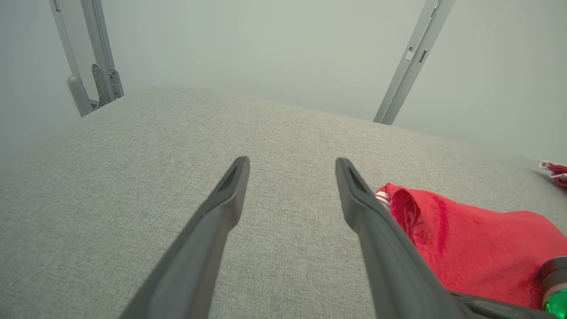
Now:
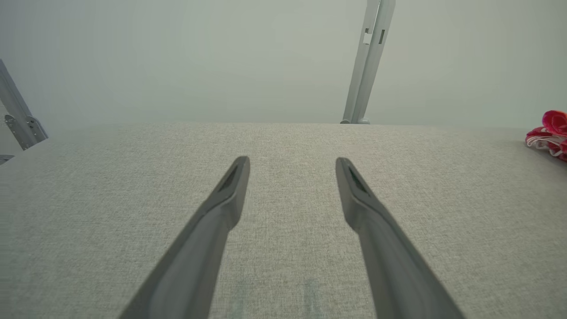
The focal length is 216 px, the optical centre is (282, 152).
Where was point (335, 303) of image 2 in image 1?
hidden
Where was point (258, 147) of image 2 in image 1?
[310, 122]
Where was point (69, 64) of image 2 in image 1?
[156, 32]
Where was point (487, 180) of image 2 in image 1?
[481, 180]
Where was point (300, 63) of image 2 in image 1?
[346, 66]
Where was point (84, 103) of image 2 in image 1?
[159, 66]
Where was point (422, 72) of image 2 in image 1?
[453, 94]
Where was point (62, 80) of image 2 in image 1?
[146, 45]
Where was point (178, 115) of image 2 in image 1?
[232, 92]
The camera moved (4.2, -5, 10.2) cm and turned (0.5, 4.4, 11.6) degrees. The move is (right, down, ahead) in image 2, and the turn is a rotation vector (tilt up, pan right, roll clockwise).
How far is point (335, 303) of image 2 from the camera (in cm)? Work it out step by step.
Match in image 1: hidden, so can't triangulate
Depth by eye ≈ 14.5 cm
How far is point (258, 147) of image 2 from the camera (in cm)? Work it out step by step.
Match in image 1: (310, 122)
Lens distortion: small
With the camera's turn undone = (310, 122) rotated by (-0.5, -4.4, -11.6) degrees = (287, 121)
Disparity in x = 287 − 258 = 29 px
Pixels from centre = 287 − 282 = 5 px
Depth = (focal length × move right − pixels from centre × move ahead) ÷ disparity = (216 × 4.2 − 5 × 10.2) ÷ 29 = (907.2 − 51) ÷ 29 = 856.2 ÷ 29 = 29.5 cm
